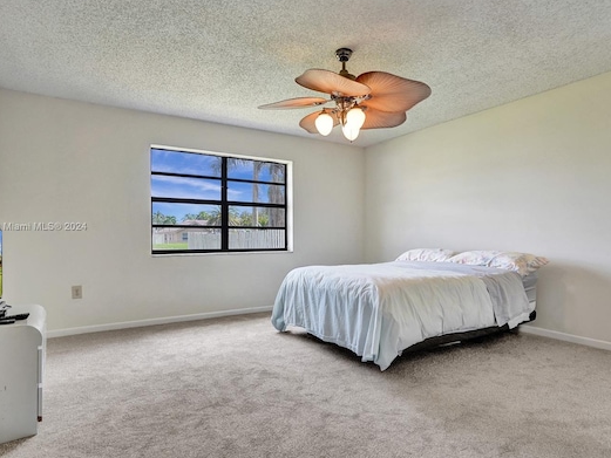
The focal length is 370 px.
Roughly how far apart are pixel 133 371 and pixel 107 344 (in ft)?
2.69

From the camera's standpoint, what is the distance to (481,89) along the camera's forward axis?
3454 millimetres

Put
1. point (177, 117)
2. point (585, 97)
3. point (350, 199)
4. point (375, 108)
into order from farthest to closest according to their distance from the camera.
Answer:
point (350, 199), point (177, 117), point (585, 97), point (375, 108)

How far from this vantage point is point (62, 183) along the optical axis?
365 centimetres

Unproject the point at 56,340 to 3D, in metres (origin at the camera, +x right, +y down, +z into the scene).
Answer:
(-2.29, 1.03, 3.47)

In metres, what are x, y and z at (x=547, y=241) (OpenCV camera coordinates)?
(2.31, 0.12, 3.50)

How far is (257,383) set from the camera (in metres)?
2.44

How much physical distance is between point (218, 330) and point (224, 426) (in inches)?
76.7

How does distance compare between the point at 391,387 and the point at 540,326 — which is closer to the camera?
the point at 391,387

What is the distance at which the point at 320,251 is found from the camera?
528 cm

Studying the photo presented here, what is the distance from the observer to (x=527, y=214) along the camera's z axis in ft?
12.0

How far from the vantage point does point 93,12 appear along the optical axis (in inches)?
88.3

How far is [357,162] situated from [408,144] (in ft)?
3.01

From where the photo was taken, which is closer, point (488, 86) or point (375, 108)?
point (375, 108)

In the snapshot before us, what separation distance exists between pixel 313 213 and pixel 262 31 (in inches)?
118

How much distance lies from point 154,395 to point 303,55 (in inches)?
99.5

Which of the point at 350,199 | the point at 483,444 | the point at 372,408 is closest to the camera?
the point at 483,444

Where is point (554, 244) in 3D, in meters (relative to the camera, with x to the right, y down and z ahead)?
(2.35, 0.14, 3.45)

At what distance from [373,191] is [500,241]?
6.75ft

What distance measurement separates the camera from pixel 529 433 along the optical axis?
1.79 meters

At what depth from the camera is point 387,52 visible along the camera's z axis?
2692mm

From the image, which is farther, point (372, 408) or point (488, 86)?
point (488, 86)

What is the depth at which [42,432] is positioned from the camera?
1.86 metres
